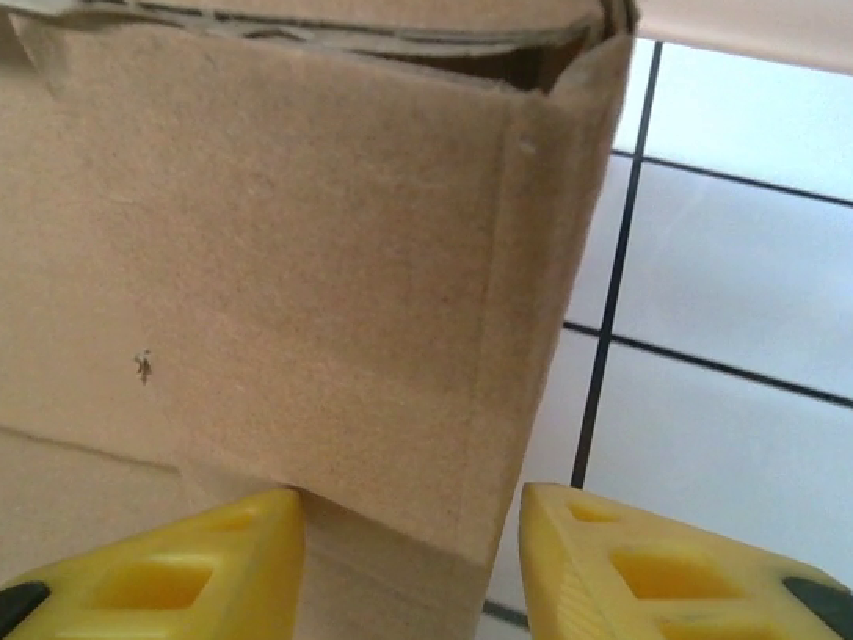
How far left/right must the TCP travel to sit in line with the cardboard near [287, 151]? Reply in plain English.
0.5 inches to the left.

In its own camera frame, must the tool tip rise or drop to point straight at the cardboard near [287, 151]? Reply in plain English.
Move the hand up.

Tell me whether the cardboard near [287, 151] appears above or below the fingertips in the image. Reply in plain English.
In the image, the cardboard near [287, 151] is above the fingertips.

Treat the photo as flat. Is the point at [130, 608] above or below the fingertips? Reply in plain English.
The point at [130, 608] appears below the fingertips in the photo.

